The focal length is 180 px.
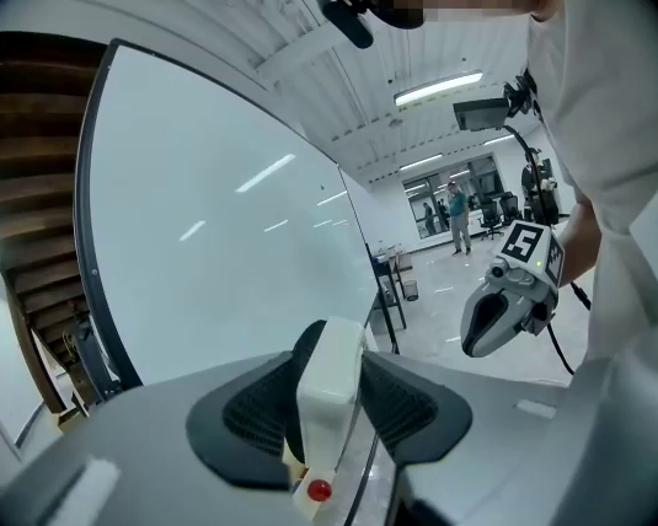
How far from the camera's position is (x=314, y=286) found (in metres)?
0.509

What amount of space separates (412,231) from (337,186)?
3.936m

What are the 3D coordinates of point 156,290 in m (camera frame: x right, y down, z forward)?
(-0.211, 0.034, 0.178)

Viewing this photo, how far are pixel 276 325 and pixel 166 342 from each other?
0.659 feet

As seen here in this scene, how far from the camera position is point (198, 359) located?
7.88 inches

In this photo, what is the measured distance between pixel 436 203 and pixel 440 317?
3132 millimetres

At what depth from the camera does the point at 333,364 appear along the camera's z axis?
8.3 centimetres

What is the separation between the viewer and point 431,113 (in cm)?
232.7

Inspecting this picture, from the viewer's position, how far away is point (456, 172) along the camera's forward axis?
3.851 m

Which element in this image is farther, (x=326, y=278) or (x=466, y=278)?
(x=466, y=278)

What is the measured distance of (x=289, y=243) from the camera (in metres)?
0.458

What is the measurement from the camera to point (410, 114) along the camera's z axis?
232.5 centimetres

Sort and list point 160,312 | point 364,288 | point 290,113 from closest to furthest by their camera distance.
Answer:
point 160,312 < point 364,288 < point 290,113

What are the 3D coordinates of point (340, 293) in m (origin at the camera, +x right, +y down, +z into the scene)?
(0.039, 0.106, 0.643)

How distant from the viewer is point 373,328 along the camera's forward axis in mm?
2244

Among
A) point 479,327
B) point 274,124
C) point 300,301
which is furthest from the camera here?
point 274,124

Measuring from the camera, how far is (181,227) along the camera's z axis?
0.224 m

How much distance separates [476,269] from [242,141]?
372.1cm

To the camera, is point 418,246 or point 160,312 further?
point 418,246

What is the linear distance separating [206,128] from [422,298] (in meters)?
2.944

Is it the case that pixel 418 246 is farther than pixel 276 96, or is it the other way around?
pixel 418 246

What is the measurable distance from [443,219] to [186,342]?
493.7cm

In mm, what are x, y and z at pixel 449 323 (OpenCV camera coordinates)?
(1349, 682, 1823)
